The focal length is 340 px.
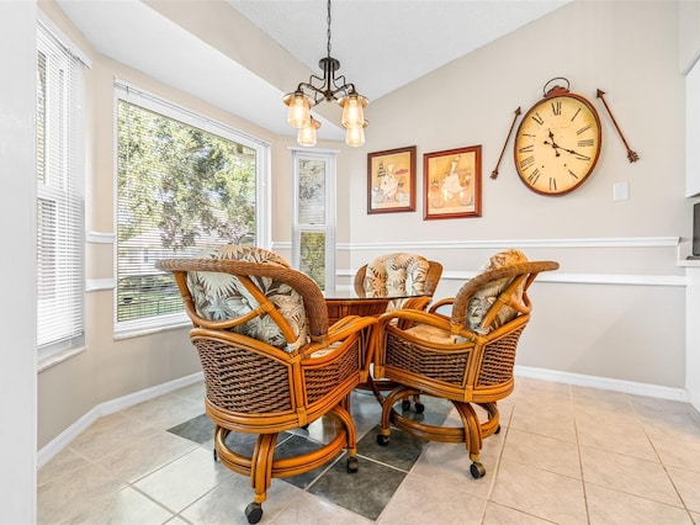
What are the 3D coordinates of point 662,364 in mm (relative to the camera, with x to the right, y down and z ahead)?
(2211, 720, 2314)

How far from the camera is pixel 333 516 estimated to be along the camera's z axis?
4.16 ft

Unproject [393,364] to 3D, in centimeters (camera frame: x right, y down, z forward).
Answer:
(23, 52, 171)

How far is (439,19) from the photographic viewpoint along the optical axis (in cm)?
255

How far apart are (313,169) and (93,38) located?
6.64ft

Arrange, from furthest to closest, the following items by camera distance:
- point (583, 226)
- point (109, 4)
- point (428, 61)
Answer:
point (428, 61), point (583, 226), point (109, 4)

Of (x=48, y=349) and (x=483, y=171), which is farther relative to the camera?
(x=483, y=171)

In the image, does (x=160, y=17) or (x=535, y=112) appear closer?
(x=160, y=17)

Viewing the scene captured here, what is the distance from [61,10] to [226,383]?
213 centimetres

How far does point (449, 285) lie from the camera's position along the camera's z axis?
121 inches

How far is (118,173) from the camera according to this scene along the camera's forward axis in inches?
91.3

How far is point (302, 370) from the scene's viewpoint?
1.26 m

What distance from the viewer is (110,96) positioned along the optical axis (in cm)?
220

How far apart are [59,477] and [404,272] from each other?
86.7 inches

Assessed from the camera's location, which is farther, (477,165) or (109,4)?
(477,165)

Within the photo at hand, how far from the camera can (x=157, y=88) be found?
2.49 m

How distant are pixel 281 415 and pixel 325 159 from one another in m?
2.97

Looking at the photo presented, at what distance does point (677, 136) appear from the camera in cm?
226

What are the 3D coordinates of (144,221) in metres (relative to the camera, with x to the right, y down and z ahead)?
(-1.48, -0.30, 2.47)

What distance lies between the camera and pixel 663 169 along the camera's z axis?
229cm

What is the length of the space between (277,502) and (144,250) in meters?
1.94

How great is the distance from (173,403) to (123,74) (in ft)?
7.34

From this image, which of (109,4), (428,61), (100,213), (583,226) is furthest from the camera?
(428,61)
